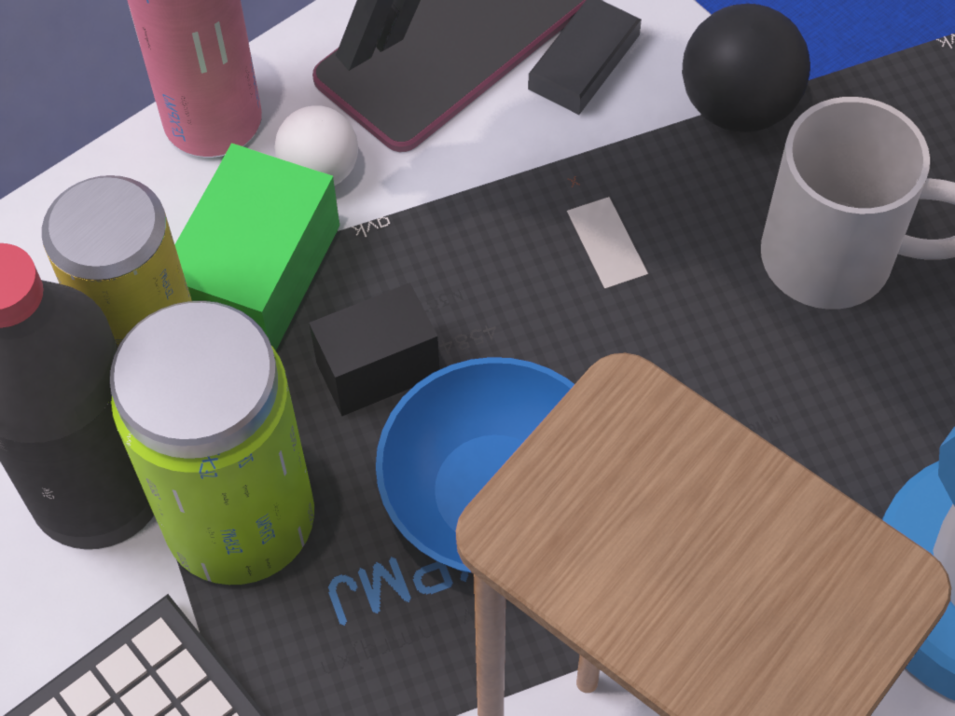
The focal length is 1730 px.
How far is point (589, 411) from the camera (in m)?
0.514
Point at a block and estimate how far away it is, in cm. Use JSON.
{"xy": [584, 54], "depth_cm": 92.3}
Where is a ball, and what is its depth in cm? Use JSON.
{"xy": [746, 67], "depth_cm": 86.4}
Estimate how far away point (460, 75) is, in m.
0.928
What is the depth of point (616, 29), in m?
0.931
